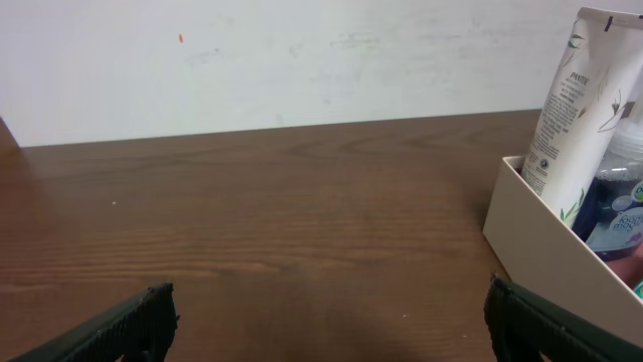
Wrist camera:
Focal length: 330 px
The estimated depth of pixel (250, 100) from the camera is 22.8in.
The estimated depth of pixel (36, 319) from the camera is 11.2in.
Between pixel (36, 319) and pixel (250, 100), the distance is 16.3in.
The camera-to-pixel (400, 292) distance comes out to 11.4in.
